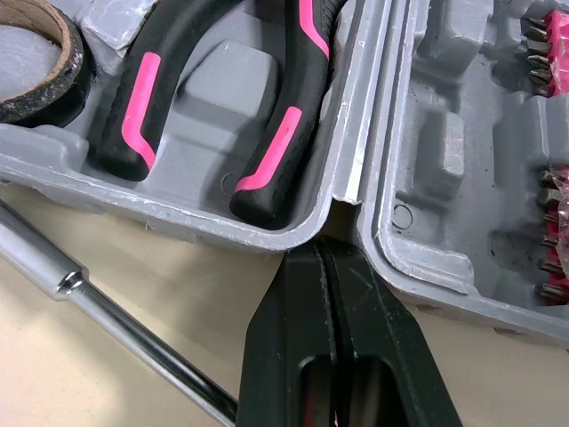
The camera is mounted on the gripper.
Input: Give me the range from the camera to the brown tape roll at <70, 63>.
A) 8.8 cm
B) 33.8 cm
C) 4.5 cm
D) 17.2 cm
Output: A) 8.8 cm
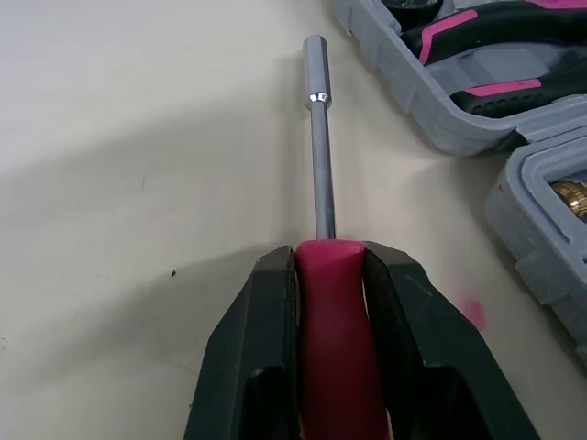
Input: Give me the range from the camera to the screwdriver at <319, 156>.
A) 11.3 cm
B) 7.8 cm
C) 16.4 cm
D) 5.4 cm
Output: A) 11.3 cm
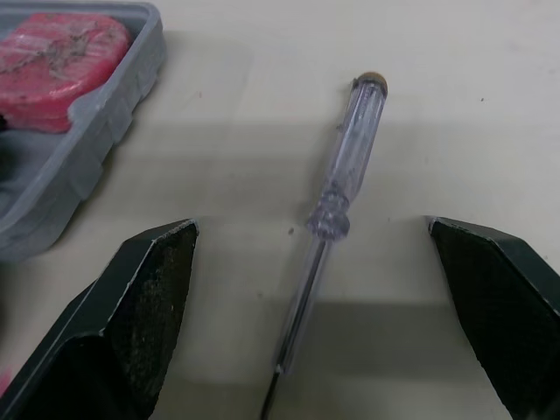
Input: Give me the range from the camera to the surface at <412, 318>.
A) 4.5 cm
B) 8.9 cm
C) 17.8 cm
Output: B) 8.9 cm
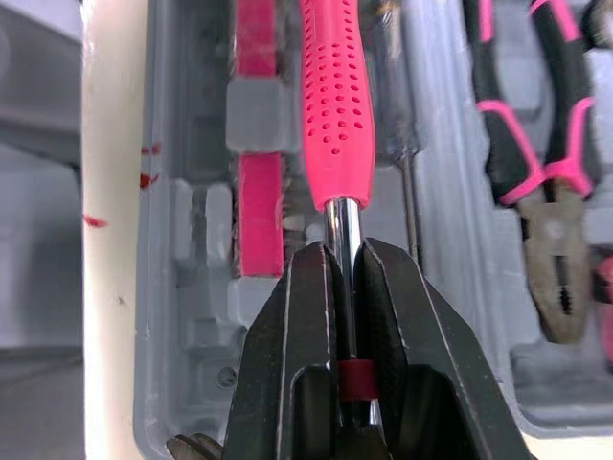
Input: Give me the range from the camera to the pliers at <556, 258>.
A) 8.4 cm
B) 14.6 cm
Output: B) 14.6 cm
